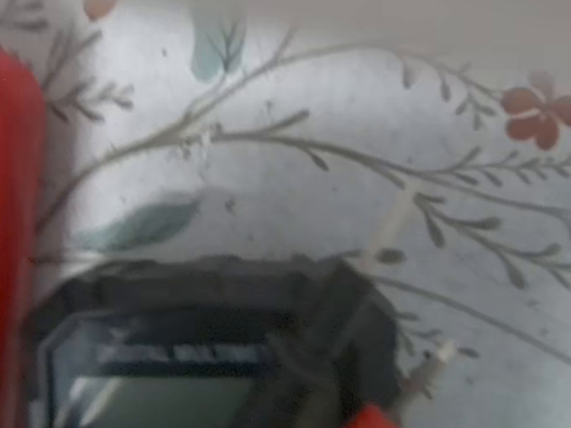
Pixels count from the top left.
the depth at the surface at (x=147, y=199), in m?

0.121m

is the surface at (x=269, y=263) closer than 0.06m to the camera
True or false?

false

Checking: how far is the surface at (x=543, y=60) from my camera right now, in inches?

4.4in

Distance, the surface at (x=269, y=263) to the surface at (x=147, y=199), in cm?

2.9cm

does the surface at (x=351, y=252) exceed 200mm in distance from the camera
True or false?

false

